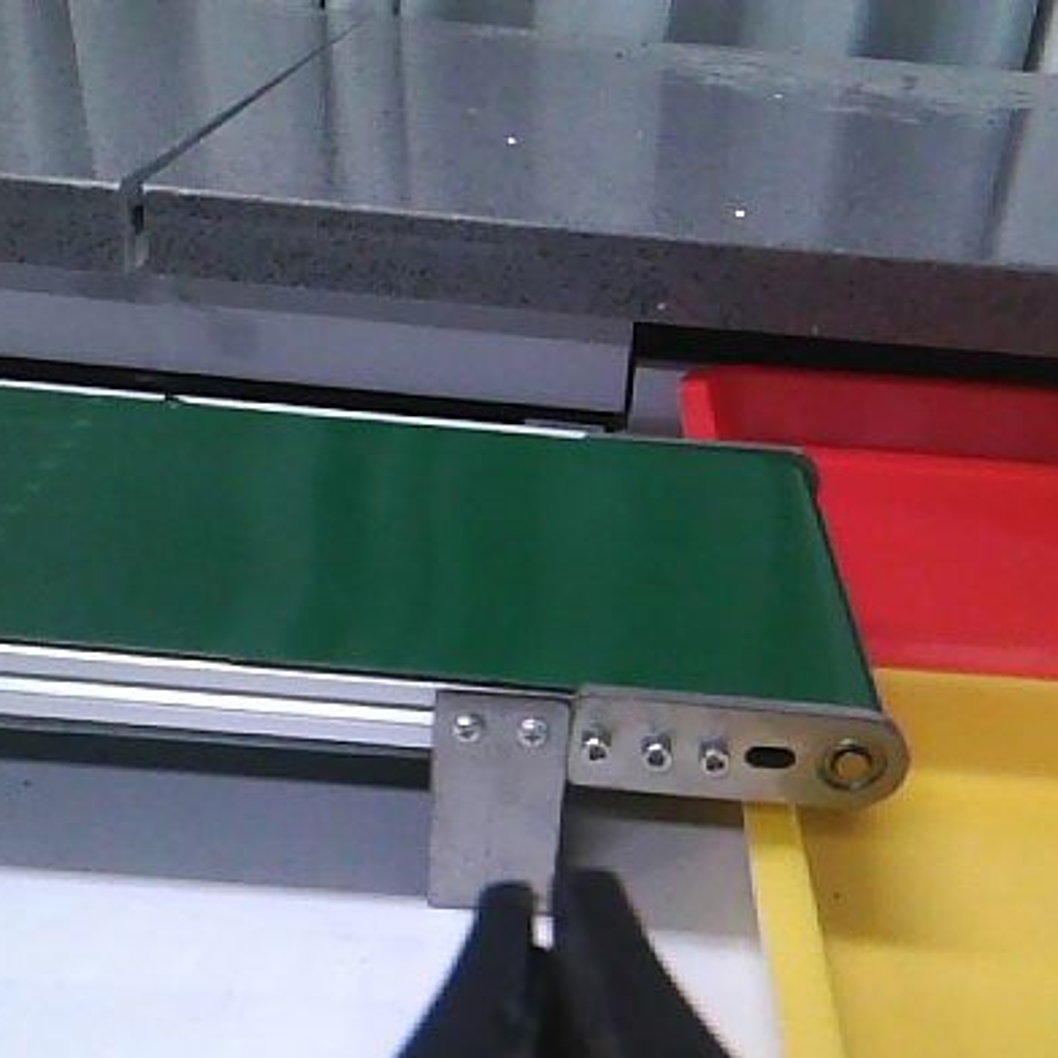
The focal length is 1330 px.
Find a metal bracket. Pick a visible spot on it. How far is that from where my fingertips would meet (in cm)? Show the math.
Where the fingertips would meet: at (572, 983), depth ~ 11.7 cm
Metal bracket: at (501, 745), depth ~ 32.4 cm
Forward = object depth - fingertip depth = 32.4 - 11.7 = 20.7 cm
Right of the fingertips ~ -1.2 cm
Down from the fingertips ~ -0.1 cm
Distance = sqrt(forward**2 + right**2 + down**2) = sqrt(20.7**2 + (-1.2)**2 + (-0.1)**2) = 20.7 cm
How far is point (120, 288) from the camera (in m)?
0.61
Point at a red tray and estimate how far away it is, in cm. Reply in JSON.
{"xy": [1018, 529], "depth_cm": 56.3}
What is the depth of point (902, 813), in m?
0.39
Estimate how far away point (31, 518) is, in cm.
37.3
